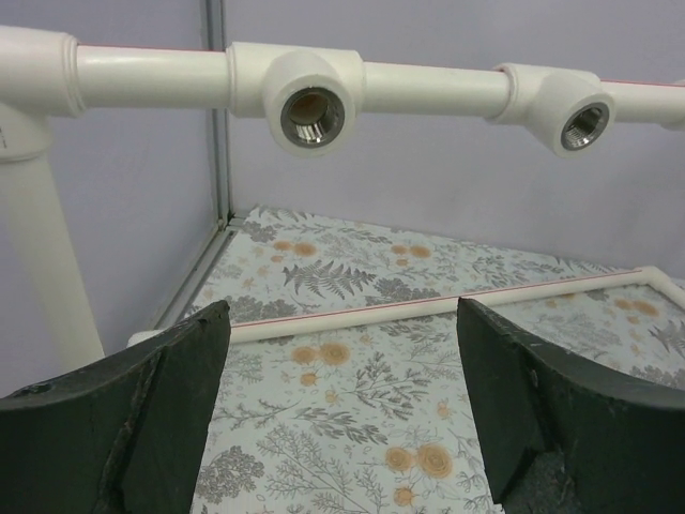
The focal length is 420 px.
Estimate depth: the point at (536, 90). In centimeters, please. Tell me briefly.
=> Somewhere near 23.0 centimetres.
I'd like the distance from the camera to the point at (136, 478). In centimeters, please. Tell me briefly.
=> About 8.3 centimetres from the camera.
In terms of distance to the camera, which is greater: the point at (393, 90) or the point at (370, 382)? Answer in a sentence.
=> I think the point at (370, 382).
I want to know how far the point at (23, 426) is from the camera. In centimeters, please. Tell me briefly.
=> Estimated at 5.4 centimetres.
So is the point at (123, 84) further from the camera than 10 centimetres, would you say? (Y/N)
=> Y.
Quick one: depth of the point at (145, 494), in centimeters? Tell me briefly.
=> Roughly 8.7 centimetres.
